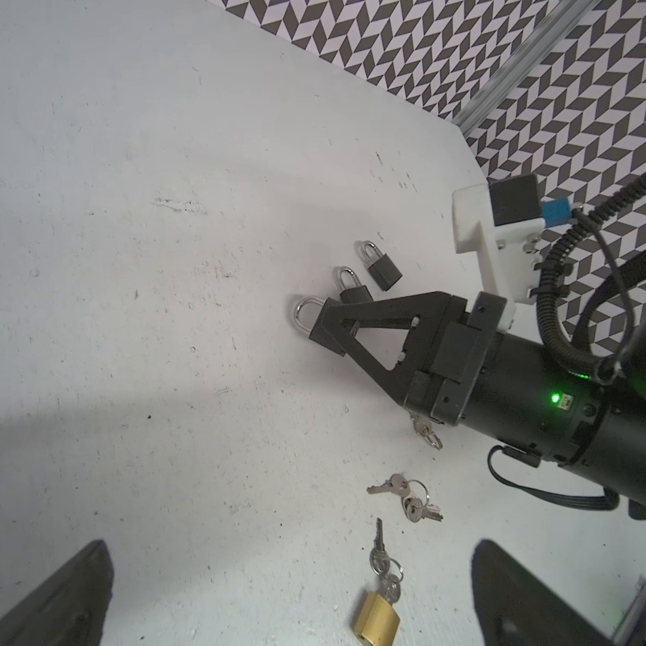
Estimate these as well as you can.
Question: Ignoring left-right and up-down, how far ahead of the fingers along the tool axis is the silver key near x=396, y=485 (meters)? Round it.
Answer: 0.14

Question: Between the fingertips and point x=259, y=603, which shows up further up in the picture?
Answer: the fingertips

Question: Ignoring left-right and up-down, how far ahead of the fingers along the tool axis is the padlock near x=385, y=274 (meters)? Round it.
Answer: 0.30

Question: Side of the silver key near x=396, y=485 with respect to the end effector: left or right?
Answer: right

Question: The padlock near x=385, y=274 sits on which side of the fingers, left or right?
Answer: right

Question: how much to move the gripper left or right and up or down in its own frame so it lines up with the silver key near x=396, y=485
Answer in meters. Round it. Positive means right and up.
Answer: (0.09, -0.12)

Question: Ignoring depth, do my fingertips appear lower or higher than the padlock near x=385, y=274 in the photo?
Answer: lower

